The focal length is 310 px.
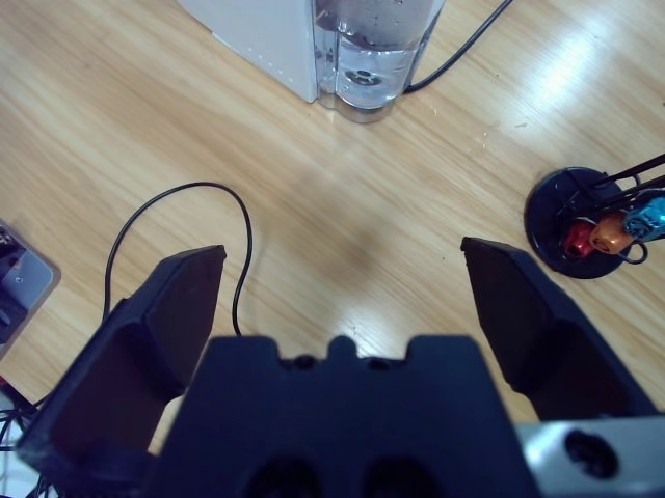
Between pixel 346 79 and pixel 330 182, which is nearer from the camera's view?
pixel 346 79

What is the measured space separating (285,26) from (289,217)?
147 millimetres

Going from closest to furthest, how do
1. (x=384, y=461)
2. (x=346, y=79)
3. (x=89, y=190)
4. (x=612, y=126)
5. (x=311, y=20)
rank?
(x=384, y=461)
(x=311, y=20)
(x=346, y=79)
(x=89, y=190)
(x=612, y=126)

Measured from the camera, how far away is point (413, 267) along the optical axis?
0.963 ft

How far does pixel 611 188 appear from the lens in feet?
0.979

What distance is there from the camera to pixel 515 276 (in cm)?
8.9

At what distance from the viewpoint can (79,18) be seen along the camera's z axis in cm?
30.6

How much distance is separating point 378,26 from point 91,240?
0.979 feet

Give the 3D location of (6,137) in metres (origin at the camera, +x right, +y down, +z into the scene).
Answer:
(-0.331, -0.125, 0.290)

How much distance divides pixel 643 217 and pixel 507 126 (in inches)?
6.20

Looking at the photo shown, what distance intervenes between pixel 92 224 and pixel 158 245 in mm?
65

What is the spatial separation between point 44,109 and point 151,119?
11.0cm

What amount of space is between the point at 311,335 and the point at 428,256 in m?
0.133

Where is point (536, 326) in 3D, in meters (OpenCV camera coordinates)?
(0.050, 0.016, 0.079)

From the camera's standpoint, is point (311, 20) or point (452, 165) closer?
point (311, 20)

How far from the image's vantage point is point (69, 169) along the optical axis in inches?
11.38

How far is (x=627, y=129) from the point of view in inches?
12.50

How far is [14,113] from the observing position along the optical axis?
0.959ft

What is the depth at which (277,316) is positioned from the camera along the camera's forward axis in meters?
0.283

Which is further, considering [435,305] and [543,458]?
[435,305]

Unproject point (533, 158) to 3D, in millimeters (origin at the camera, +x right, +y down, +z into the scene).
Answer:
(194, -106, 310)

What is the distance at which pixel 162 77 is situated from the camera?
0.302 metres

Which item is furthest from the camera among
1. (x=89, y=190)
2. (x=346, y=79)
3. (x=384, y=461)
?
(x=89, y=190)
